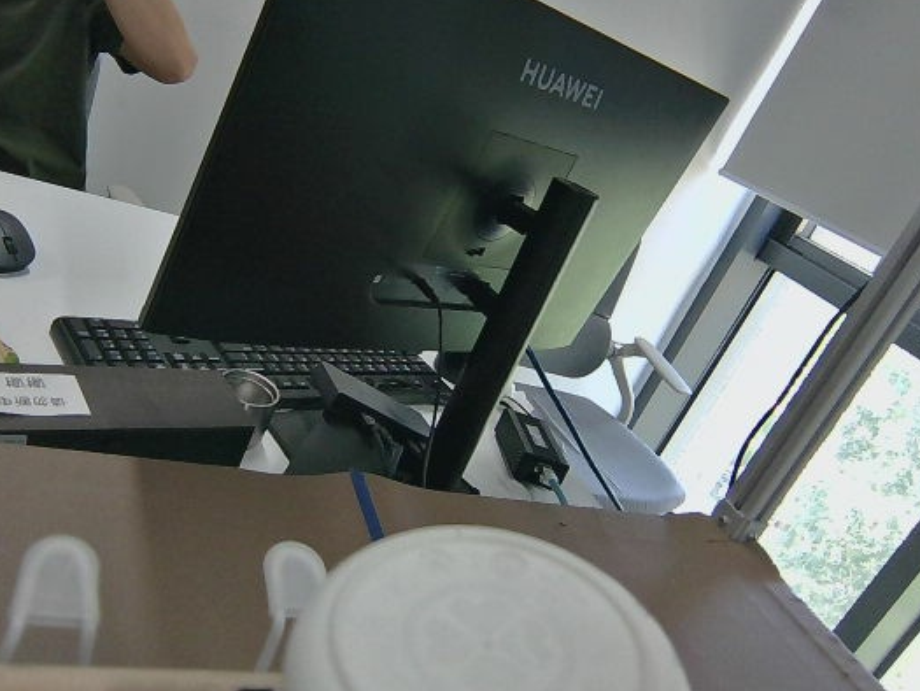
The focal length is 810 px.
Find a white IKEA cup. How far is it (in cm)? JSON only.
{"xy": [486, 623], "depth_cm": 13.8}
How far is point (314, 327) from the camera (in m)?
0.66
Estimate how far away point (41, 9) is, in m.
1.19
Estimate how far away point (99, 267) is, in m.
0.93
